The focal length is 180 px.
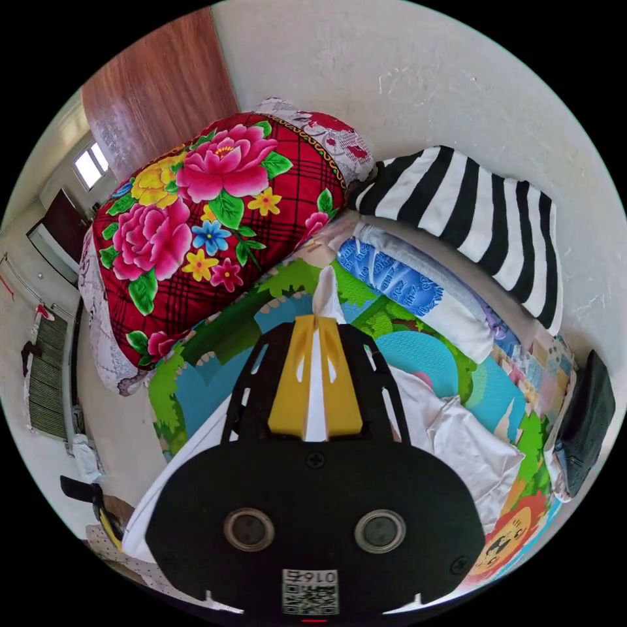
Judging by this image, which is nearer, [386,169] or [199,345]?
[386,169]

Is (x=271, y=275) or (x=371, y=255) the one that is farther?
(x=271, y=275)

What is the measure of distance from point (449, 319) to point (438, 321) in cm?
2.5

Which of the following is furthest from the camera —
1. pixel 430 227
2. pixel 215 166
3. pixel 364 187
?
pixel 215 166

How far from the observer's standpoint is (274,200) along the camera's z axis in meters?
0.445

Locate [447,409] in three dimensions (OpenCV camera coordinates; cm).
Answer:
(28.4, 19.7, 30.9)

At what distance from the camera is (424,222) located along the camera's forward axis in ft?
0.831

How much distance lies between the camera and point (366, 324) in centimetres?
44.0

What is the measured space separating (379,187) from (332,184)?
256mm

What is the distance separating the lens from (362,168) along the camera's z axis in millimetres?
508

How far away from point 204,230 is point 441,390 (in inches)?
28.05

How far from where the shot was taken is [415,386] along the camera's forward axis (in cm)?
35.5

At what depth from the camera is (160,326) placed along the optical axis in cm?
37.4

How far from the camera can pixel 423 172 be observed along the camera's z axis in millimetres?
279

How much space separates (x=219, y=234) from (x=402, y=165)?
47.6 centimetres

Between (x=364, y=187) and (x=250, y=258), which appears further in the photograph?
(x=250, y=258)

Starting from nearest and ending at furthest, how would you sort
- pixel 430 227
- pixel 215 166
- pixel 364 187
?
pixel 430 227
pixel 364 187
pixel 215 166

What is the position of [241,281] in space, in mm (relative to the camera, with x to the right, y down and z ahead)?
(-206, -101, 472)

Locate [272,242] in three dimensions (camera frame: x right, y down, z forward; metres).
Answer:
(-0.123, -0.210, 0.474)

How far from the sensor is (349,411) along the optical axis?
0.209ft

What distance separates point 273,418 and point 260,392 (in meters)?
0.013

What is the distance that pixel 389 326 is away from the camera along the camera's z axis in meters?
0.432

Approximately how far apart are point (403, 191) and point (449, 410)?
1.486 ft
